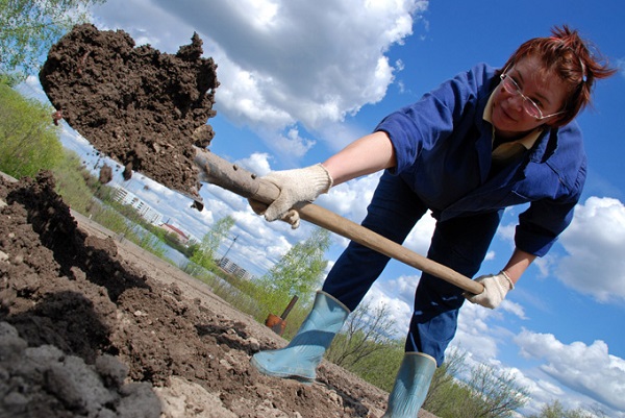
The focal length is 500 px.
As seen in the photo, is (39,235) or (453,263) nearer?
(39,235)

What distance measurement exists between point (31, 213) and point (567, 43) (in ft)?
9.03

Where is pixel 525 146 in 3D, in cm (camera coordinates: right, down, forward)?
(113, -33, 265)

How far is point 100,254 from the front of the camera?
2729mm

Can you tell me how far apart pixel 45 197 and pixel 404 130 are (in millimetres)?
1854

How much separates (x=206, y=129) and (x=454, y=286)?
181 cm

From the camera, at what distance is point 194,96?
226cm

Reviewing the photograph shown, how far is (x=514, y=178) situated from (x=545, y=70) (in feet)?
1.96

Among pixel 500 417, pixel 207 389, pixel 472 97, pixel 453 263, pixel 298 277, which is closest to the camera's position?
pixel 207 389

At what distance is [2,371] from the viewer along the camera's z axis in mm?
1141

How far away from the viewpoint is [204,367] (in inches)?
88.9

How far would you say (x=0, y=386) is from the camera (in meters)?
1.11

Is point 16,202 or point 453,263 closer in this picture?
point 16,202

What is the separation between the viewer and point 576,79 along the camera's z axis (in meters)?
2.37

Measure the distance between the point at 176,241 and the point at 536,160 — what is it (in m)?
27.4

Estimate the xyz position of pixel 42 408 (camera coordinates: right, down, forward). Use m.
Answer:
(-0.63, 0.46, 1.15)

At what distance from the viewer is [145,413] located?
1362mm

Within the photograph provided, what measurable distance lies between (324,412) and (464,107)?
1.80 meters

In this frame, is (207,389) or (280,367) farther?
(280,367)

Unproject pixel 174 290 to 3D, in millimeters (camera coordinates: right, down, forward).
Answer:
(-934, 550, 3375)

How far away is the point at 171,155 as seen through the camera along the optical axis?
2092mm

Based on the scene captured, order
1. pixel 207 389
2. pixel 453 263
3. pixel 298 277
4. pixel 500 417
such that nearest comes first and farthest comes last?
pixel 207 389, pixel 453 263, pixel 500 417, pixel 298 277

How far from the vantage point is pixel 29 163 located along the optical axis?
891 cm
